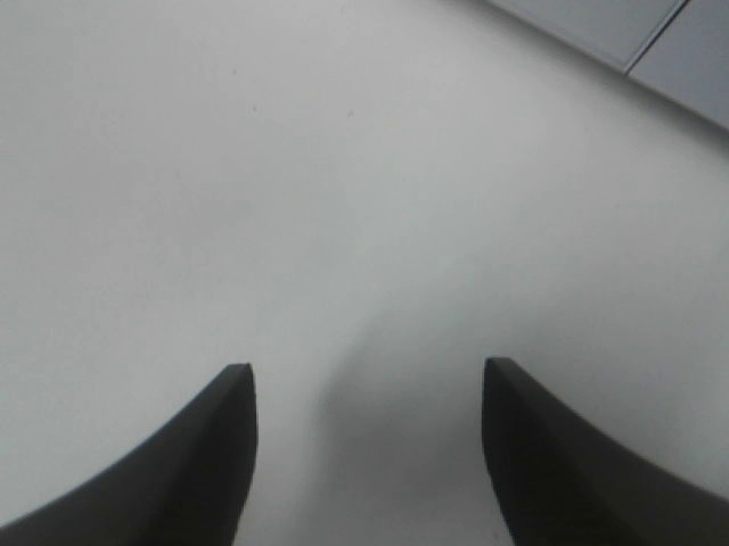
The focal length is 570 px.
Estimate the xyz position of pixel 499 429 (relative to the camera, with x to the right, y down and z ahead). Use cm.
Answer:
(2.6, 3.4, 11.1)

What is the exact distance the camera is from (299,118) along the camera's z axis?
0.630ft

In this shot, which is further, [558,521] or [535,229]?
[535,229]

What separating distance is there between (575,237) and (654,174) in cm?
3.4

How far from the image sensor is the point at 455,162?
0.620ft

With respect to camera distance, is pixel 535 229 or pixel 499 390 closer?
pixel 499 390

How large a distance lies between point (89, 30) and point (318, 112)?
84mm

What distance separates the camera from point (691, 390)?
17.5 centimetres

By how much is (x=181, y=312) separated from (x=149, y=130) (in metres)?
0.062

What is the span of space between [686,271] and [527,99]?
0.075 m

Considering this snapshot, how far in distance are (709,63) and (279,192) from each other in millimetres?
136

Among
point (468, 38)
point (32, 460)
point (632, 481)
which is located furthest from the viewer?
point (468, 38)

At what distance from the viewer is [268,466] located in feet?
0.555

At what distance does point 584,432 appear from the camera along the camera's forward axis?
0.291ft

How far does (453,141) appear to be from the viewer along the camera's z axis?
19.0cm

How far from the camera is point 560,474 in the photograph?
8.3cm

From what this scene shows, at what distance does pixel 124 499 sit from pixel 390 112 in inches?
5.87

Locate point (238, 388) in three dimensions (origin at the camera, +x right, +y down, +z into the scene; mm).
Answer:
(-24, 26, 111)

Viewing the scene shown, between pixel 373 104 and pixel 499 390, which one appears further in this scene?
pixel 373 104

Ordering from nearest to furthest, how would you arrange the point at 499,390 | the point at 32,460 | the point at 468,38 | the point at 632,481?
the point at 632,481 < the point at 499,390 < the point at 32,460 < the point at 468,38

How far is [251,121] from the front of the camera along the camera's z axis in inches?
7.54

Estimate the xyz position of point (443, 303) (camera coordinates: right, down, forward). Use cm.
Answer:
(2.5, 1.6, 17.9)

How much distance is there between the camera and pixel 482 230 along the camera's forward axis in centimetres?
18.4
